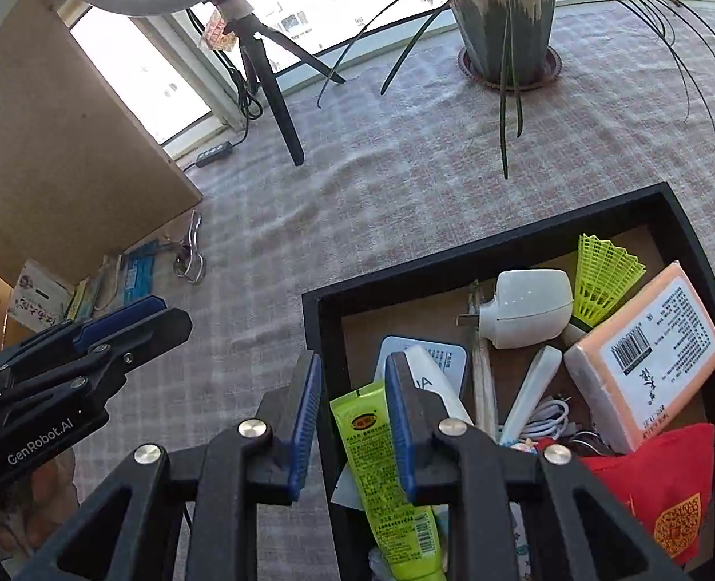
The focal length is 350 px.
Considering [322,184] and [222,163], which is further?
[222,163]

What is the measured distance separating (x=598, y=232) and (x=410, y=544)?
0.262 metres

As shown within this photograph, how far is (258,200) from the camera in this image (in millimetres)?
404

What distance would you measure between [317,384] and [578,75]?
1.484ft

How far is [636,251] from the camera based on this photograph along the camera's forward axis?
0.233 metres

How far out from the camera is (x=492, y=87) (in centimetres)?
34.0

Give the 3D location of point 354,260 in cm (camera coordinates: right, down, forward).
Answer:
(-0.3, -2.8, 32.9)

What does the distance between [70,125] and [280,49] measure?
0.328 m

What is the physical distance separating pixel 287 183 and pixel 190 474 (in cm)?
37.3

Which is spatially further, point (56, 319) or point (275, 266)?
point (56, 319)

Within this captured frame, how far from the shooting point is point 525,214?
11.17 inches

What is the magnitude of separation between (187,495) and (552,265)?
28.0 centimetres

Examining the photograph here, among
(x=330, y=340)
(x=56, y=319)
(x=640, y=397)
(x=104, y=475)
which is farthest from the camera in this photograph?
(x=56, y=319)

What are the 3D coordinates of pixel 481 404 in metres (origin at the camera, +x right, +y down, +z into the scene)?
(0.085, 0.078, 0.222)

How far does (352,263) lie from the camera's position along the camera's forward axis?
0.329m

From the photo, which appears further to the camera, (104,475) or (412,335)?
(104,475)

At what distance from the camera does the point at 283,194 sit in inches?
15.41

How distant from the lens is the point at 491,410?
216 mm

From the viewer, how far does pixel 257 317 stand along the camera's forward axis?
345 millimetres

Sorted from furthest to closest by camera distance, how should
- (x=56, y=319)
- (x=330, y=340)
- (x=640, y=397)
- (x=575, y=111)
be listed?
(x=56, y=319) > (x=575, y=111) > (x=330, y=340) > (x=640, y=397)

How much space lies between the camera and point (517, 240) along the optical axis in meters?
0.233

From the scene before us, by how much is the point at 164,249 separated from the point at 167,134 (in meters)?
0.236

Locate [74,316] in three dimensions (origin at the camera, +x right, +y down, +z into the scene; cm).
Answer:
(-51.8, 5.7, 49.2)
